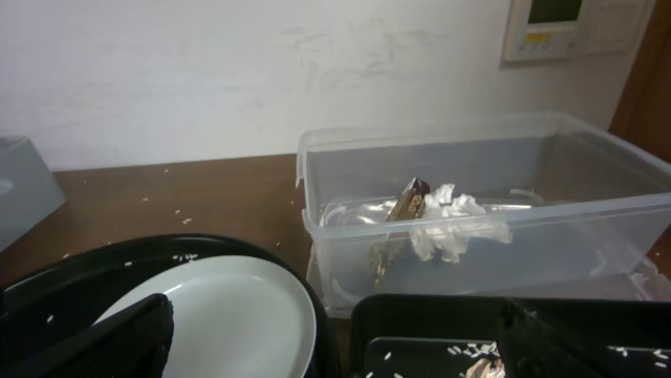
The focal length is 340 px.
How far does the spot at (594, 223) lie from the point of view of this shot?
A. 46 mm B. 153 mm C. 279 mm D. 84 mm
C. 279 mm
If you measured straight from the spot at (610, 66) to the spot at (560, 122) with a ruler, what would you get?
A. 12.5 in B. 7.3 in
A. 12.5 in
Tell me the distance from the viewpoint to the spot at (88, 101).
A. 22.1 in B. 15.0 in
A. 22.1 in
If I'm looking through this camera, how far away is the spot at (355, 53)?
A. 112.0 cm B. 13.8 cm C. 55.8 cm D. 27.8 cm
C. 55.8 cm
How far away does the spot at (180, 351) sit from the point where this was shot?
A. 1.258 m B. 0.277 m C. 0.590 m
B. 0.277 m
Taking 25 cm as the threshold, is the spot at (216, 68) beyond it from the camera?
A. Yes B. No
A. Yes
